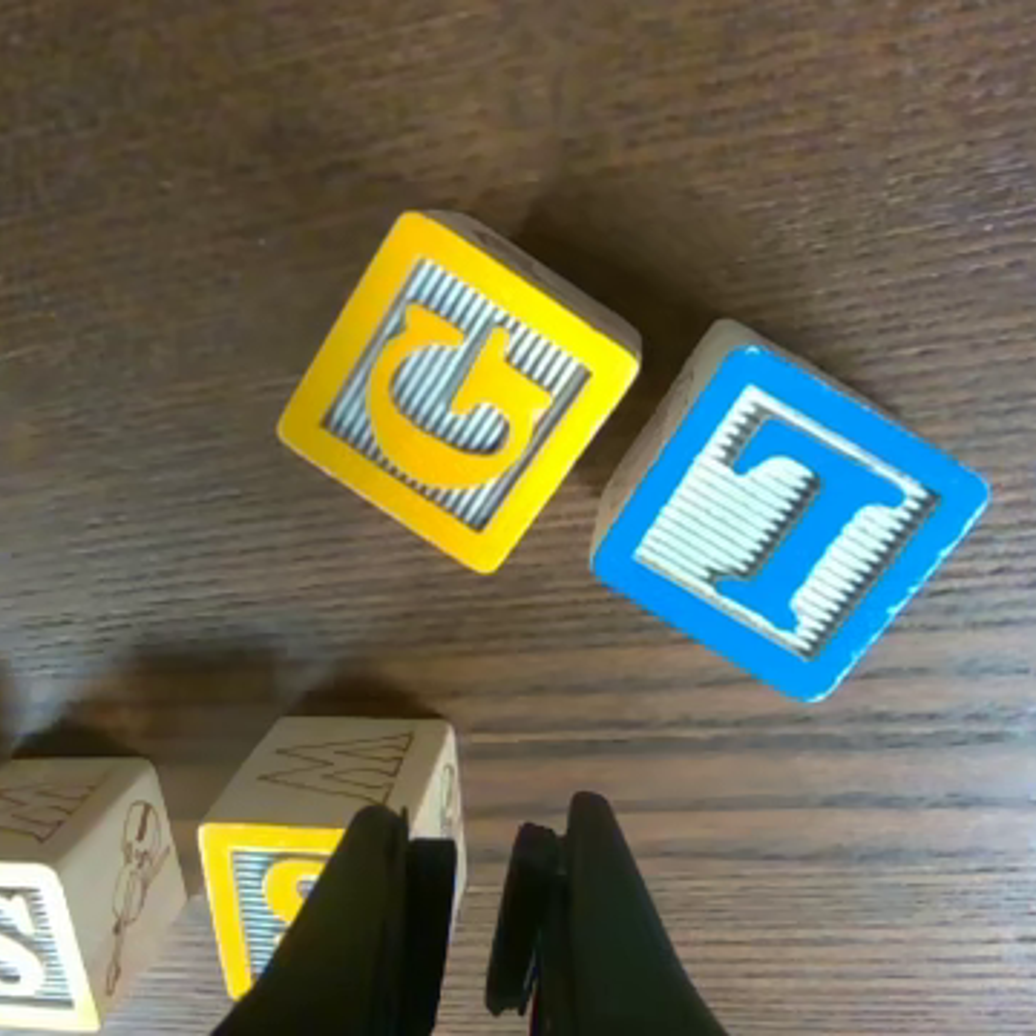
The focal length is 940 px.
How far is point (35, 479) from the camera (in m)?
0.152
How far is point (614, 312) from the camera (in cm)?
12.3
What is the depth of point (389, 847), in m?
0.083
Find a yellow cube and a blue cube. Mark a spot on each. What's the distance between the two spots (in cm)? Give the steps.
Yellow cube: pixel (476, 364), depth ~ 10.1 cm
Blue cube: pixel (789, 513), depth ~ 9.8 cm
Gap in the image plane ~ 3.7 cm
Depth gap = 10.1 - 9.8 = 0.3 cm
Distance = sqrt(gap in the image plane**2 + depth gap**2) = sqrt(3.7**2 + 0.3**2) = 3.7 cm
